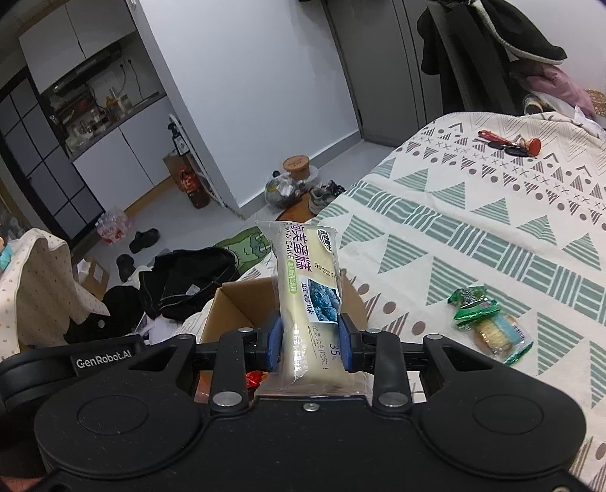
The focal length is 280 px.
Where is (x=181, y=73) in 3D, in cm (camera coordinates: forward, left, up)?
(93.4, 54.6, 73.6)

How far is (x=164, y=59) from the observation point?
85.6 centimetres

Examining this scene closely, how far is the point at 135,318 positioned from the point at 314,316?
3.930 ft

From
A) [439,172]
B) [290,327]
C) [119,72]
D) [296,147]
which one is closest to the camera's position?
[290,327]

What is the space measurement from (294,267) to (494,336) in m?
0.233

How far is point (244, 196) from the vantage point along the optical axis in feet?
4.577

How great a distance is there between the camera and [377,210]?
0.468 metres

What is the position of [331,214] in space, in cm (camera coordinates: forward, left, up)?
(48.9, -3.6, 5.9)

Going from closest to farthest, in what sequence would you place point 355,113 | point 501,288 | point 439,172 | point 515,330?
point 515,330 < point 501,288 < point 439,172 < point 355,113

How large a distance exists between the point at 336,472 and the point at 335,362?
82 mm

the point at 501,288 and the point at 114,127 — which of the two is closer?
the point at 501,288

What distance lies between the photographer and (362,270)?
15.21 inches

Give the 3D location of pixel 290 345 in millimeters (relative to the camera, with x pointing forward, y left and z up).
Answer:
(118, 9, -42)

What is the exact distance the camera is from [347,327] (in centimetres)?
11.2

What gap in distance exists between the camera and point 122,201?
1978 millimetres

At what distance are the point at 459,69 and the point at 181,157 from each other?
151.8cm

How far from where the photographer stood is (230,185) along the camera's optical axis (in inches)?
52.21

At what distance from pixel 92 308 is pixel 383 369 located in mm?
937

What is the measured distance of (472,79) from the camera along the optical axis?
58.6cm

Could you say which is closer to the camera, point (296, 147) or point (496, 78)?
point (496, 78)

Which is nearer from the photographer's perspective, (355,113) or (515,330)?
(515,330)

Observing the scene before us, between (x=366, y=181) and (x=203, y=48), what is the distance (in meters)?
1.010

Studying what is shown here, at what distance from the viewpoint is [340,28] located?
119.5cm
